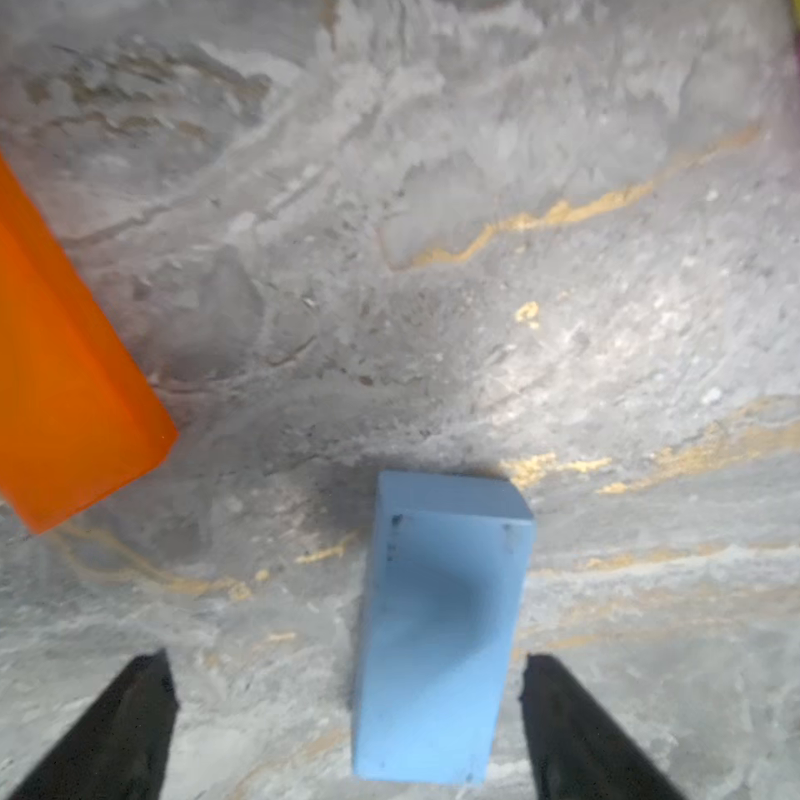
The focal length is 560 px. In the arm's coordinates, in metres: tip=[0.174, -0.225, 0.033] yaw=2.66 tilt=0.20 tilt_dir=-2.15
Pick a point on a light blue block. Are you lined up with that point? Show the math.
Light blue block: pixel (451, 541)
Spot straight below the gripper: (345, 591)
Error right in the image ≈ 0.018 m
Error up in the image ≈ 0.021 m
Image right, in the arm's axes = (cos(yaw), sin(yaw)) = (cos(2.66), sin(2.66)) = (-0.886, 0.463)
Image up, in the arm's axes = (-sin(yaw), cos(yaw)) = (-0.463, -0.886)
Move = error right × image right + error up × image up = 0.018 × (-0.886, 0.463) + 0.021 × (-0.463, -0.886) = (-0.026, -0.010) m
New position = tip + move = (0.174, -0.225) + (-0.026, -0.010) = (0.148, -0.235) m
Length of the move = √((-0.026)² + (-0.010)²) = 0.028 m
Lined up (within 0.02 m)? 0.028 ≥ 0.02, so no
